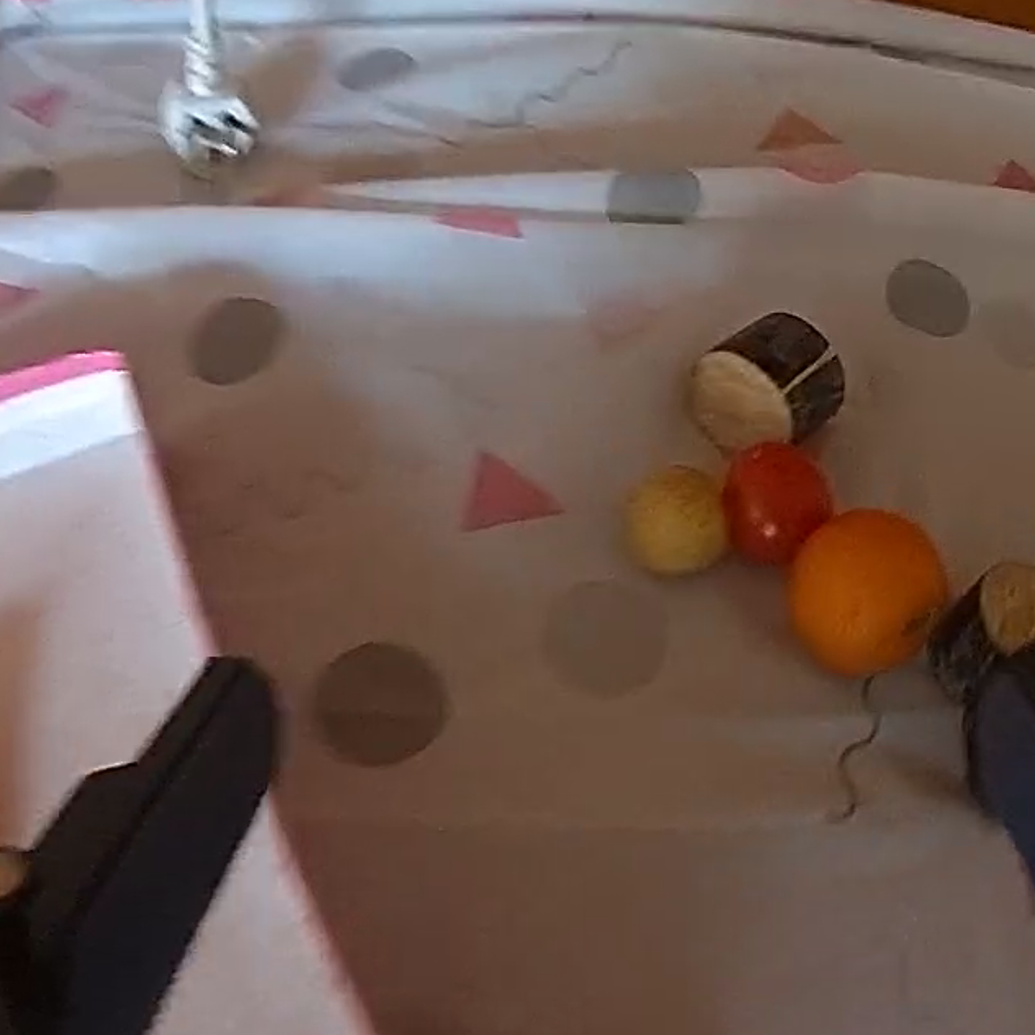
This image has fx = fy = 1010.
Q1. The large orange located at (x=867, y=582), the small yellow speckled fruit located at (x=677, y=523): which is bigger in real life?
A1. the large orange

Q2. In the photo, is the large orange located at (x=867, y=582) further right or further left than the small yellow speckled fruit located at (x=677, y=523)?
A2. right

